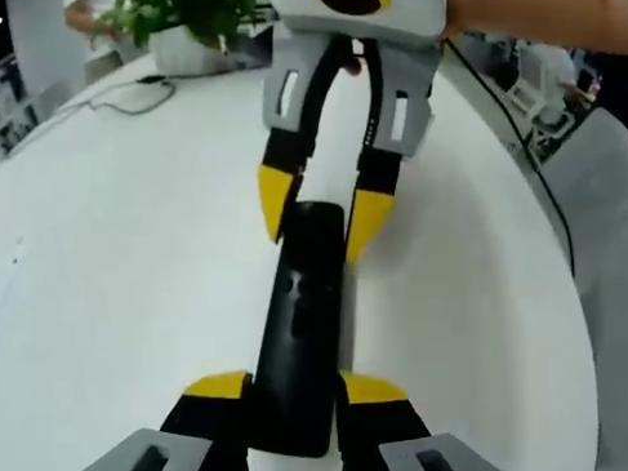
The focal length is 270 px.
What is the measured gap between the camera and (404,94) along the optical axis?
12.8 cm

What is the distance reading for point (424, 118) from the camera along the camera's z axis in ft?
0.43

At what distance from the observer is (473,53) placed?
118.05 inches

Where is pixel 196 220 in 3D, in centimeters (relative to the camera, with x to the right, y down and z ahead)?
(-10.0, -1.3, 21.8)

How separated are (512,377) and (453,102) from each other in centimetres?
45.1

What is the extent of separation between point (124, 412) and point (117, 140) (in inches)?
15.04

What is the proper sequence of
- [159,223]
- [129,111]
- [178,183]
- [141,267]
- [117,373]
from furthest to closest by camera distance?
1. [129,111]
2. [178,183]
3. [159,223]
4. [141,267]
5. [117,373]

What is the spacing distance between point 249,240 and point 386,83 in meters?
0.15

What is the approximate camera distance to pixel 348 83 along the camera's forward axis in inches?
16.81

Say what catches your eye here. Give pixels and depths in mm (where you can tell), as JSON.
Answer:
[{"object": "potted plant", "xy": [200, 0]}, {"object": "white table", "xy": [102, 290], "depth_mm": 169}, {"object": "black remote control", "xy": [303, 329], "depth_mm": 123}]

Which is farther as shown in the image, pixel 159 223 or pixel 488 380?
pixel 159 223

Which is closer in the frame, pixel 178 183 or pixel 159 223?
pixel 159 223

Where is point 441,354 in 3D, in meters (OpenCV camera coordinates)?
(0.083, 0.076, 0.150)

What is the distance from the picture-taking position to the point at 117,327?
0.499ft

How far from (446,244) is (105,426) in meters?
0.29

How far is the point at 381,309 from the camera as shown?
0.564 ft

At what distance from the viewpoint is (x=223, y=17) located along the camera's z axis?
383mm

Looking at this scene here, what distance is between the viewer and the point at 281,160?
0.15 meters
